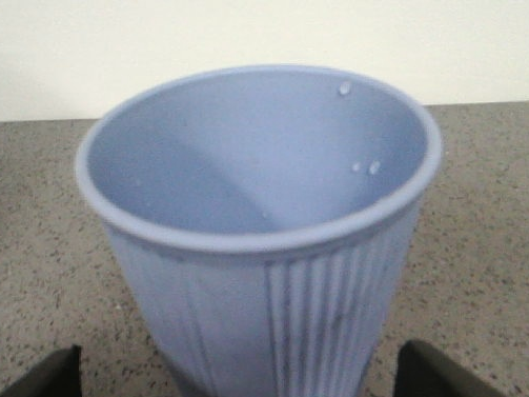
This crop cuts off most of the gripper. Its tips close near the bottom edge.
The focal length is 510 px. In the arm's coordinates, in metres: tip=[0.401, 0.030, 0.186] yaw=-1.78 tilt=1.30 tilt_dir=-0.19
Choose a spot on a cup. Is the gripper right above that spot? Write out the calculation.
Cup: pixel (260, 263)
Where the gripper would land: (245, 381)
Gap right in the picture ≈ 0.006 m
Gap up in the picture ≈ -0.001 m
Picture right, in the arm's axes = (cos(yaw), sin(yaw)) = (cos(-1.78), sin(-1.78)) = (-0.208, -0.978)
Picture up, in the arm's axes = (-sin(yaw), cos(yaw)) = (0.978, -0.208)
Move = gap right × picture right + gap up × picture up = 0.006 × (-0.208, -0.978) + (-0.001) × (0.978, -0.208) = (-0.002, -0.006) m
Goal = tip + move = (0.401, 0.030) + (-0.002, -0.006) = (0.399, 0.024) m
Length of the move = √((-0.002)² + (-0.006)²) = 0.006 m
Lined up (within 0.02 m)? 0.006 < 0.02, so yes
